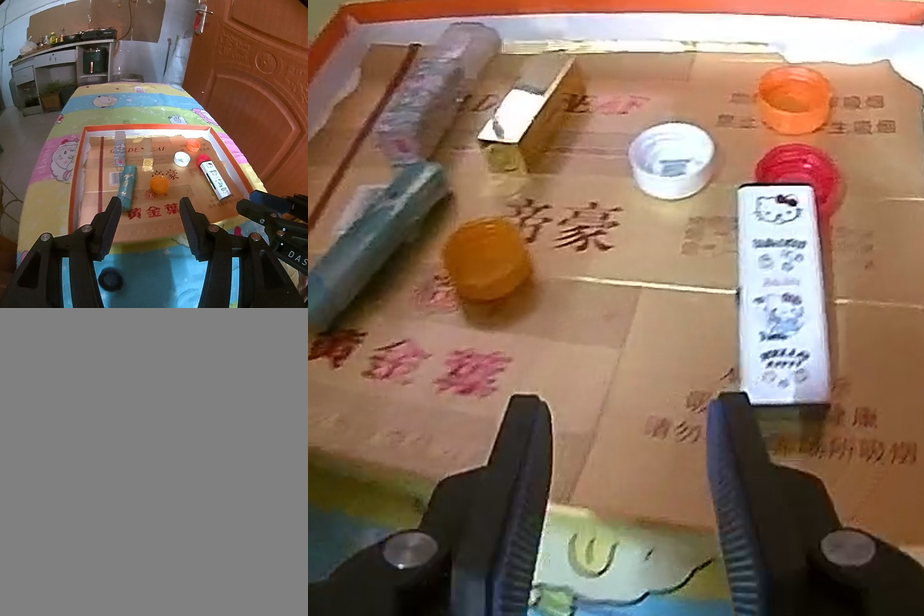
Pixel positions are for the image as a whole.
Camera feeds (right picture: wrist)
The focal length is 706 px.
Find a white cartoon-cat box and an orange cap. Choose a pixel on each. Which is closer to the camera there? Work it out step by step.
White cartoon-cat box: at (781, 293), depth ≈ 20.5 cm
Orange cap: at (486, 259), depth ≈ 24.2 cm
Depths: 20.5 < 24.2
Closer: white cartoon-cat box
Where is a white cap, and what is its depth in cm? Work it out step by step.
Position in the image: (673, 161)
Edge pixels: (630, 161), (715, 161)
Span in pixels = 715 - 630 = 85 px
Actual span ≈ 3.1 cm
Distance from the camera = focal length * actual span / span in pixels = 706 * 3.1 / 85 = 25.7 cm
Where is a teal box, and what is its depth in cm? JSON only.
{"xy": [371, 253], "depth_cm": 24.8}
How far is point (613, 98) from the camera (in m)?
0.303
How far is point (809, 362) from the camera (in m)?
0.192
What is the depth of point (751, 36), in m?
0.307
